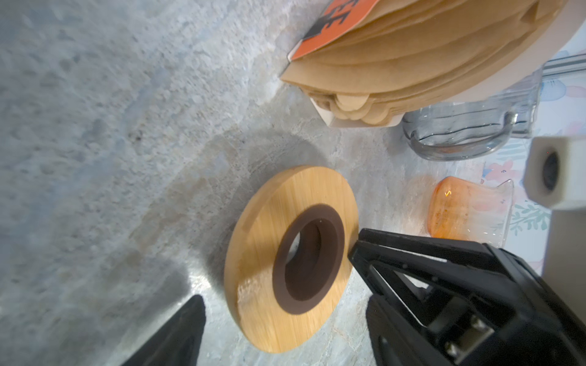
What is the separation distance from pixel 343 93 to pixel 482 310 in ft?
0.42

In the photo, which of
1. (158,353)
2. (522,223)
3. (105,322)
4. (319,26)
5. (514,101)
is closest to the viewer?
(158,353)

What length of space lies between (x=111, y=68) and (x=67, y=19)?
0.01 meters

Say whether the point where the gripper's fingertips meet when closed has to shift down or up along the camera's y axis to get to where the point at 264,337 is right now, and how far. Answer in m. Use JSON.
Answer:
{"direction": "down", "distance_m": 0.020}

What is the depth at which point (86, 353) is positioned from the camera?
8.1 cm

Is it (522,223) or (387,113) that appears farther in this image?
(522,223)

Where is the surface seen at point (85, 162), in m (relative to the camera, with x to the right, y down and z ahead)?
(-0.073, -0.008, 0.073)

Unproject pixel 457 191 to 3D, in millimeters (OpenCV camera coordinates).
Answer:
(245, 5, 297)

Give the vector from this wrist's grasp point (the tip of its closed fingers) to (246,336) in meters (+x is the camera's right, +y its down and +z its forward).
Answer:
(-0.019, 0.015, 0.003)

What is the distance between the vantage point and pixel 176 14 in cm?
8.5

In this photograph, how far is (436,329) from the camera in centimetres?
12.2

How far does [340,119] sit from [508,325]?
0.13 meters

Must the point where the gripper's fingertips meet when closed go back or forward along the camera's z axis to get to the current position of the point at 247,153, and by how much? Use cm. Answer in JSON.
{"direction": "forward", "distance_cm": 2.0}

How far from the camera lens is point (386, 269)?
0.14 m

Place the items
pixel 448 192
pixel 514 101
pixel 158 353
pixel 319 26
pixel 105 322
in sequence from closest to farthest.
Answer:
1. pixel 158 353
2. pixel 105 322
3. pixel 319 26
4. pixel 514 101
5. pixel 448 192

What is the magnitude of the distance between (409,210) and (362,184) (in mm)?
128

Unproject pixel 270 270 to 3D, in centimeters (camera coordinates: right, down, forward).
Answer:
(-0.9, 3.8, 10.1)

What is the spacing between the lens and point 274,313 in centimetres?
10.6

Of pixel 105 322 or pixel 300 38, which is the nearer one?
pixel 105 322

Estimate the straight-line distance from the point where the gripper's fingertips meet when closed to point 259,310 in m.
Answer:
0.01

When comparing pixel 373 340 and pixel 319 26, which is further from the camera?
pixel 319 26

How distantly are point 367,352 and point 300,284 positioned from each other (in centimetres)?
20.5

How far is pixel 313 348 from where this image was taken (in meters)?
0.18

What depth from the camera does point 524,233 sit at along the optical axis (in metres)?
0.56

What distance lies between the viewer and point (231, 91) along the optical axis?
0.10 meters

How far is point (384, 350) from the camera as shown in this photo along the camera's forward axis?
8.0 centimetres

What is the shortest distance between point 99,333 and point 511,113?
282mm
